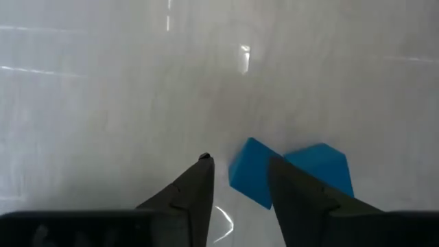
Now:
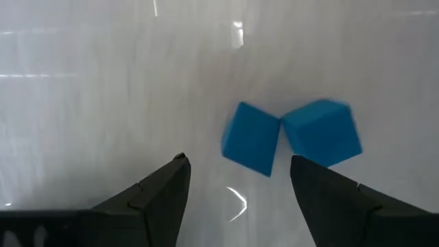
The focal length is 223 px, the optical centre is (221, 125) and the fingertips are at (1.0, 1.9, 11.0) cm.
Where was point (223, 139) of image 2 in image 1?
[231, 170]
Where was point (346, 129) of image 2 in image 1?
[341, 174]
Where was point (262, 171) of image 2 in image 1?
[262, 204]
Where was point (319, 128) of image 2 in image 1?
[316, 171]
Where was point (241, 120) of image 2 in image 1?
[249, 153]
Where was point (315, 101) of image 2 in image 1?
[315, 144]
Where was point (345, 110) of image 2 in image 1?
[341, 157]
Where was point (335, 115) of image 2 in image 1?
[331, 160]
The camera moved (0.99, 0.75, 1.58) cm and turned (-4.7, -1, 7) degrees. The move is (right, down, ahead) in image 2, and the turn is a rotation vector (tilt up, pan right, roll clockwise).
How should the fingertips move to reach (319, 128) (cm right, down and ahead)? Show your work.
In image 1: (316, 171)
Lens distortion: small
Corrected for the turn = (316, 171) rotated by (4.7, 1, -7) degrees = (323, 140)
Shift in y = 140 - 128 = 12 px
Pixels from centre = 140 - 125 = 15 px
Depth = (focal length · move down - pixels from centre · move ahead) / shift = (223 · 0.75 - 15 · 1.58) / 12 = (167.25 - 23.7) / 12 = 143.55 / 12 = 12.0 cm
Right of the camera = (x - centre x) · depth / focal length = (319 - 221) · 12.0 / 223 = 5.3 cm
Down from the camera = (y - centre y) · depth / focal length = (128 - 125) · 12.0 / 223 = 0.2 cm
From the fingertips = (right, down, depth) - fingertips = (5.3, 0.2, 12.0) - (1.0, 1.9, 11.0) = (4.3, -1.7, 1.0) cm
Between the fingers? maybe
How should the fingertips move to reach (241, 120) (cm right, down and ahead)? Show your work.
In image 1: (249, 153)
Lens distortion: small
Corrected for the turn = (249, 153) rotated by (4.7, 1, -7) degrees = (255, 131)
Shift in x = 255 - 241 = 14 px
Pixels from centre = 255 - 221 = 34 px
Depth = (focal length · move right - pixels from centre · move ahead) / shift = (223 · 0.99 - 34 · 1.58) / 14 = (220.77 - 53.72) / 14 = 167.05 / 14 = 11.9 cm
Right of the camera = (x - centre x) · depth / focal length = (241 - 221) · 11.9 / 223 = 1.1 cm
Down from the camera = (y - centre y) · depth / focal length = (120 - 125) · 11.9 / 223 = -0.3 cm
From the fingertips = (right, down, depth) - fingertips = (1.1, -0.3, 11.9) - (1.0, 1.9, 11.0) = (0.1, -2.2, 0.9) cm
Between the fingers? no
